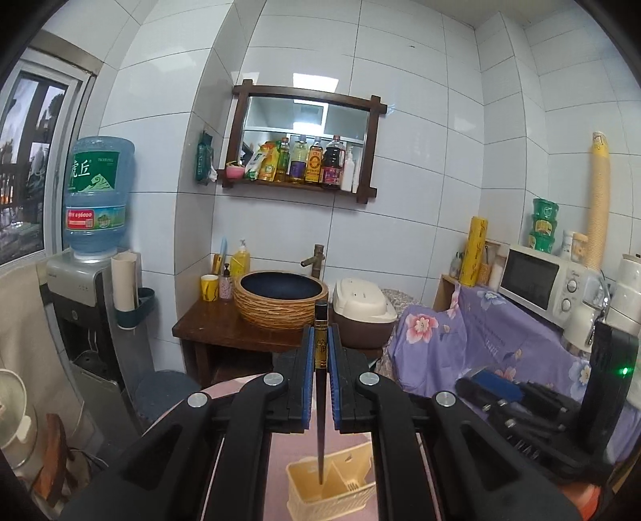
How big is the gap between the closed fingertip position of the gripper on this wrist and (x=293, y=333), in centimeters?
78.8

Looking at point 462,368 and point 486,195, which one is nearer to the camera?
point 462,368

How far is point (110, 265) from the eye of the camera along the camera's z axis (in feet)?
1.795

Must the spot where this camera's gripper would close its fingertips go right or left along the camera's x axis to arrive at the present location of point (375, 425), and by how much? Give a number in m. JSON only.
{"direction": "right", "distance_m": 0.017}

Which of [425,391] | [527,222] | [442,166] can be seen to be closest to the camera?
[425,391]

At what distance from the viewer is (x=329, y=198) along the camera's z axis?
3.808ft

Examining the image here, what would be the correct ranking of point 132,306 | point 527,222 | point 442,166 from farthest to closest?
point 442,166 > point 527,222 > point 132,306

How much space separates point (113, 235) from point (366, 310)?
0.895 m

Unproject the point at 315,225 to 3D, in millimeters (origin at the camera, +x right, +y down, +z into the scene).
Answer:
(-26, -211, 1187)

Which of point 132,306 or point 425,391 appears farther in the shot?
point 425,391

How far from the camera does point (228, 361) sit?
0.968 m

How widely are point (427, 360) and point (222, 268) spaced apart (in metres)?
0.998

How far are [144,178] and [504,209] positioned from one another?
5.431ft

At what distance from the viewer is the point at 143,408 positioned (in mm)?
612

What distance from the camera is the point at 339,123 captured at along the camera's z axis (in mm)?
1073

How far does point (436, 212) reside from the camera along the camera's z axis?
1223 mm

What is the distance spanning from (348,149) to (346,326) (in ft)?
2.628

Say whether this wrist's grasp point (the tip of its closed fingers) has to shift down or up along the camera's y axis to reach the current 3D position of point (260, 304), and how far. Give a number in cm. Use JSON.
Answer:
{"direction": "down", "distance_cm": 8.8}

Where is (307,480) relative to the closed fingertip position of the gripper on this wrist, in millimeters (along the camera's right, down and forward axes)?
(-19, 275, 130)

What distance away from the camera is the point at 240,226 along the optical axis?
45.29 inches

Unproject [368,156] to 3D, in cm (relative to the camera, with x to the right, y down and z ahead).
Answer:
(22.8, -54.5, 108.8)

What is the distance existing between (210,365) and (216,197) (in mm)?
782

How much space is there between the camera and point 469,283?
3.592 ft

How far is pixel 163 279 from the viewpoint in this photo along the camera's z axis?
78.0 centimetres

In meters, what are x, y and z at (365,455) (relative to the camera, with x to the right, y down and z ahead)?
(0.067, 0.283, 0.291)

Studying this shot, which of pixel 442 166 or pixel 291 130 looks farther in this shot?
pixel 442 166

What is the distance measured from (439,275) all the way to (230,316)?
113.1 centimetres
